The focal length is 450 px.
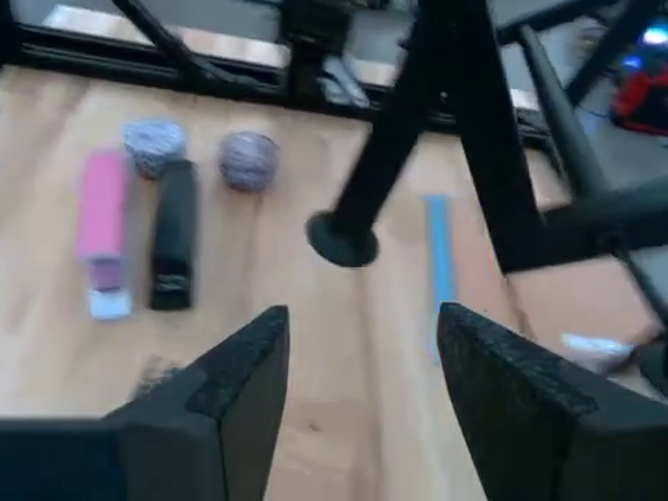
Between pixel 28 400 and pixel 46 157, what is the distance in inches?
10.28

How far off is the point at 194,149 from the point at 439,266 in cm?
30.0

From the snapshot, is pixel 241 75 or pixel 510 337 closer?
pixel 510 337

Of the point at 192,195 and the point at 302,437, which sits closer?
the point at 302,437

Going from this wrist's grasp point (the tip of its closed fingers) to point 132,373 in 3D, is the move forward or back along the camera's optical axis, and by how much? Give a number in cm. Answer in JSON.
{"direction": "forward", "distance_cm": 21.5}

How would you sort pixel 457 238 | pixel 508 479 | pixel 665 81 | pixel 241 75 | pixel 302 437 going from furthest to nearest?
pixel 665 81, pixel 241 75, pixel 457 238, pixel 302 437, pixel 508 479

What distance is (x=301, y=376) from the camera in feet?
1.155

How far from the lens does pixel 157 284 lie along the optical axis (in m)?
0.358

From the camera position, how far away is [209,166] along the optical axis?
49.5cm

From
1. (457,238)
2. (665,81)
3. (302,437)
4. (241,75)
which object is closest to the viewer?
(302,437)

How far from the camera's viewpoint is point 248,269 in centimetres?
41.2

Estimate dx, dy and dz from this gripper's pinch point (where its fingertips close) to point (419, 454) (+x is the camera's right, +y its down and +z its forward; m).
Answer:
(0.054, 0.131, 0.222)

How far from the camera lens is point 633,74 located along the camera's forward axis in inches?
104.88

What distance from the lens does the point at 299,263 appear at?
0.430 meters

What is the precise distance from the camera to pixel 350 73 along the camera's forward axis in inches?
24.31

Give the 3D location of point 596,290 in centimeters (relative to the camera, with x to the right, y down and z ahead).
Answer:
(28.7, 4.4, 49.5)

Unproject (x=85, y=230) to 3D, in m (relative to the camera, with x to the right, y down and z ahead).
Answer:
(-0.174, -0.014, 0.313)

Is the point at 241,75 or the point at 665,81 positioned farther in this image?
the point at 665,81

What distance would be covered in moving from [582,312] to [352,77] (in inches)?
16.18

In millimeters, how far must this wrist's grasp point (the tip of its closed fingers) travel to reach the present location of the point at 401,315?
313

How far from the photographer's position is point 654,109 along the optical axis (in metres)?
2.682

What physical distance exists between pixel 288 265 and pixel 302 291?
1.26 inches

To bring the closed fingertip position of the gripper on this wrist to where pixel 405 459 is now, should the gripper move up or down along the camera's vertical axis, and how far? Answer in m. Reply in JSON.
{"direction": "down", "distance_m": 0.133}

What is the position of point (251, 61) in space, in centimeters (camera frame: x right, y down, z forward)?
(-11.6, -26.3, 62.6)

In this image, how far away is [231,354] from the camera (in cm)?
7.8

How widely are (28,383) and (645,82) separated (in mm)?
3212

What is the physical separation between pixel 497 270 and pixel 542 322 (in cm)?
6.9
